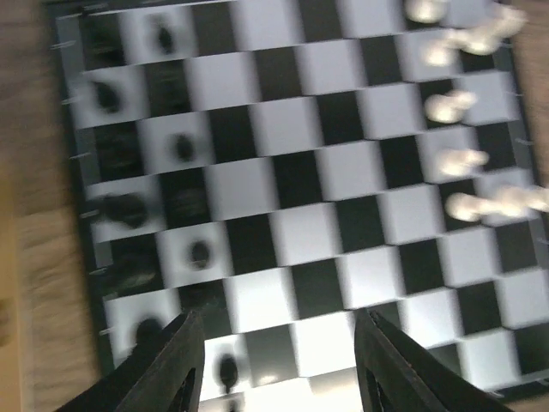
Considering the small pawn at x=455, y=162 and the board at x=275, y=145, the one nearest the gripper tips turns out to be the board.
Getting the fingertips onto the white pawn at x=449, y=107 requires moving 10.1 cm to the right, 4.3 cm up and 13.4 cm forward.
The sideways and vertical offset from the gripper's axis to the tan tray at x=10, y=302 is 14.4 cm to the left and 4.9 cm down.
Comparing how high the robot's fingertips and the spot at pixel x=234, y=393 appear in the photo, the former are higher.
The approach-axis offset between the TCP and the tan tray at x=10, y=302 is 6.8 cm.
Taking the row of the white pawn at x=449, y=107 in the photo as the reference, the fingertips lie below it.
